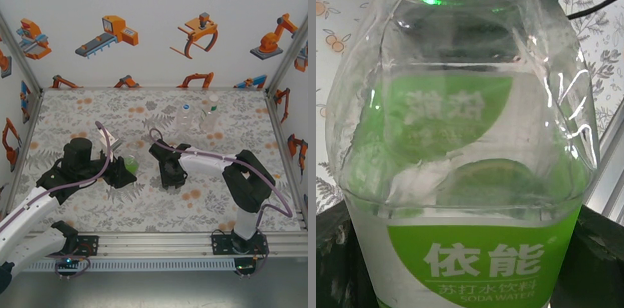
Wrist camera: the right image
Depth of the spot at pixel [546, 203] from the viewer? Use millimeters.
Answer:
79 mm
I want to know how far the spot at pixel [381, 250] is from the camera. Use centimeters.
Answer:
8.6 cm
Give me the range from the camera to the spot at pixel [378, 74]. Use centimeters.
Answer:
7.6 cm
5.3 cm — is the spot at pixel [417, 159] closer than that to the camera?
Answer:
No
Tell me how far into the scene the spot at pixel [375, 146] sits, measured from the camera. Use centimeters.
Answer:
7.6 cm
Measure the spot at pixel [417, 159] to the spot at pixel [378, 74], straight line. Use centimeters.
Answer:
1.9 cm
